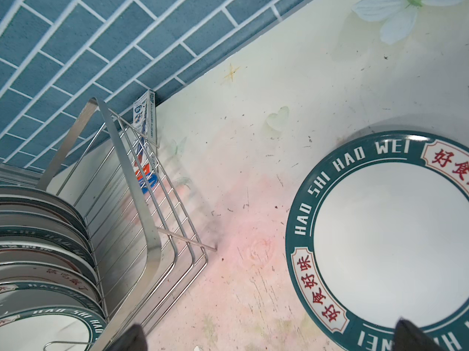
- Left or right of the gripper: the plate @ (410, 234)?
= right
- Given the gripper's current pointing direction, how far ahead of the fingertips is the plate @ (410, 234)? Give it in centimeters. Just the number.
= 11.9
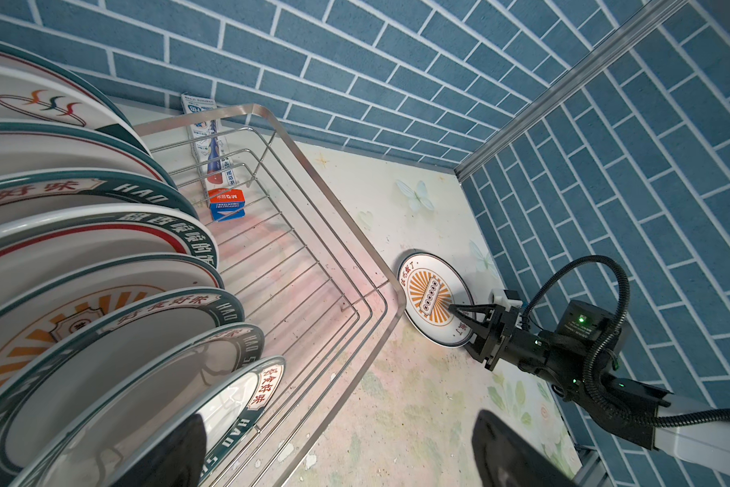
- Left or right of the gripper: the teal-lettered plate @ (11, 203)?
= left
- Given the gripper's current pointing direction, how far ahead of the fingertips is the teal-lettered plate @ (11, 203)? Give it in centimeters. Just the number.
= 8.1
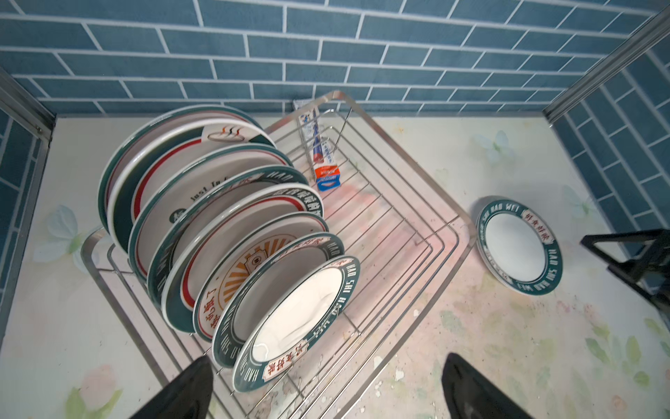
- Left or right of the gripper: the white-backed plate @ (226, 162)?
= left
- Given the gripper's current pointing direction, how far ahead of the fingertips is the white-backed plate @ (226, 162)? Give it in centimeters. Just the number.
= 16.2
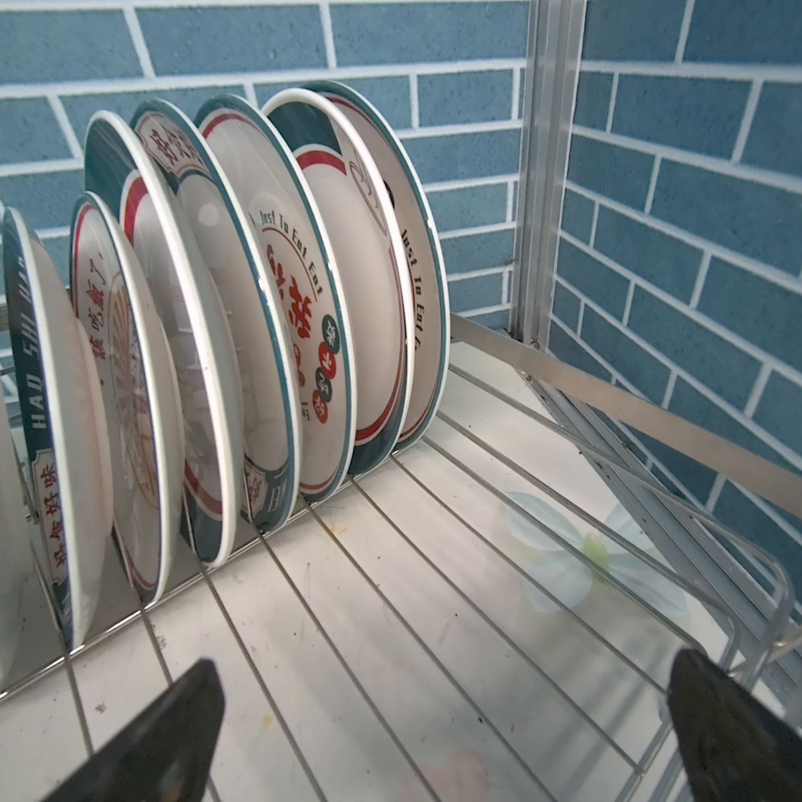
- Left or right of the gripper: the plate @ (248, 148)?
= left
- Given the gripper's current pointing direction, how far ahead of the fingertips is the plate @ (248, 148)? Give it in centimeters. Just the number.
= 18.3
